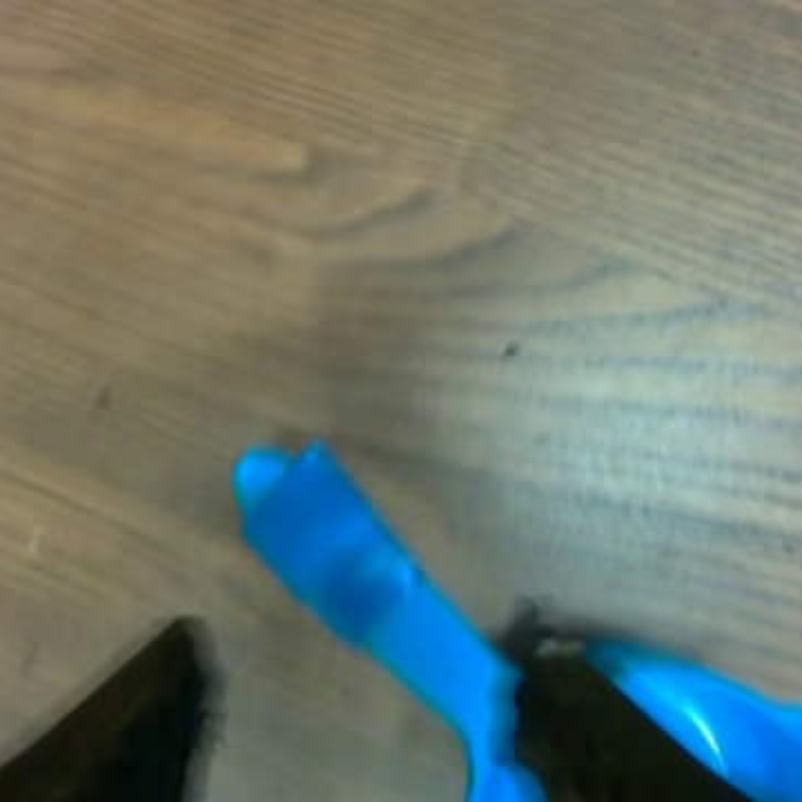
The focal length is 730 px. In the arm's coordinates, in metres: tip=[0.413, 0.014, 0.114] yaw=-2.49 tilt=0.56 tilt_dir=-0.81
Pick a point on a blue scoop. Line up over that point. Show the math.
Blue scoop: at (319, 535)
Where the gripper would land: (397, 557)
Gap right in the image ≈ -0.023 m
Gap up in the image ≈ 0.006 m
Image right, in the arm's axes = (cos(yaw), sin(yaw)) = (cos(-2.49), sin(-2.49)) = (-0.795, -0.606)
Image up, in the arm's axes = (-sin(yaw), cos(yaw)) = (0.606, -0.795)
Move = gap right · image right + gap up · image up = -0.023 · (-0.795, -0.606) + 0.006 · (0.606, -0.795) = (0.022, 0.009) m
New position = tip + move = (0.413, 0.014) + (0.022, 0.009) = (0.435, 0.023) m
Distance to move = √(0.022² + 0.009²) = 0.024 m
Lined up before moving (within 0.02 m)? 0.024 ≥ 0.02, so no
